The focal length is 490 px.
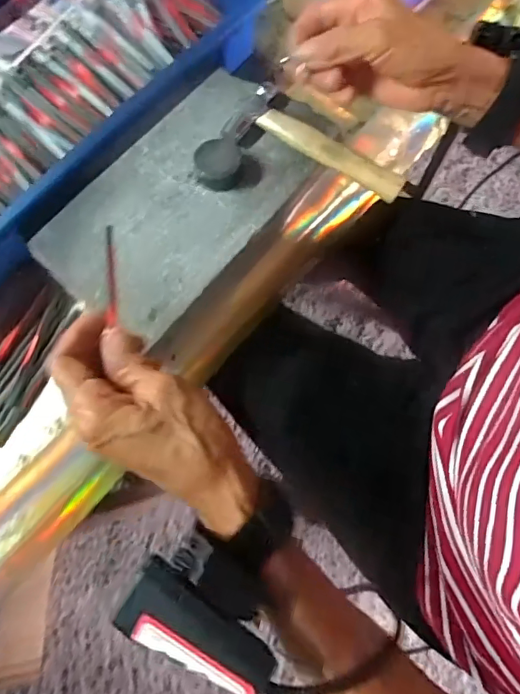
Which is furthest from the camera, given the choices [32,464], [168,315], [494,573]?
[32,464]

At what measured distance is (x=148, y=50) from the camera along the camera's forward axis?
414mm

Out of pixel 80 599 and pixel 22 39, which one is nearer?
pixel 22 39

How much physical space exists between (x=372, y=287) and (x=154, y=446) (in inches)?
13.05

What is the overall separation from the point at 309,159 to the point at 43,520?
358 mm

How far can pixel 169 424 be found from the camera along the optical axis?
0.246m

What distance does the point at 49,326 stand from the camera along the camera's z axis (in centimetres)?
41.8

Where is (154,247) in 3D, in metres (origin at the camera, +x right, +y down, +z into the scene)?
(-0.081, -0.079, 0.369)

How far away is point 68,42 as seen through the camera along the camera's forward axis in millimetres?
408

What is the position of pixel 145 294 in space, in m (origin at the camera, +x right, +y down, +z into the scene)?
(-0.084, -0.043, 0.362)

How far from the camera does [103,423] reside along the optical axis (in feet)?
0.797

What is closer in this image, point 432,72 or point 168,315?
point 432,72

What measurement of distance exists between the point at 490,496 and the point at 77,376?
0.231 m

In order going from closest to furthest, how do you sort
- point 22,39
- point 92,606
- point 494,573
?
point 494,573 < point 22,39 < point 92,606

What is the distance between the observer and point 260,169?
0.384 metres

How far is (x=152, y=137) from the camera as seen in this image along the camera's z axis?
389mm

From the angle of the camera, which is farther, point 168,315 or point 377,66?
point 168,315

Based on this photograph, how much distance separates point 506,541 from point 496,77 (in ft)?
0.858

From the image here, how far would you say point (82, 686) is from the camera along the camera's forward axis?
85.9cm

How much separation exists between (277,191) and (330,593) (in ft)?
0.892

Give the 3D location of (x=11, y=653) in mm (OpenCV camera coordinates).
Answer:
(-319, 382, 723)

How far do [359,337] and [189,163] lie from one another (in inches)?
25.48

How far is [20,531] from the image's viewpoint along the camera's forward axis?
413 mm
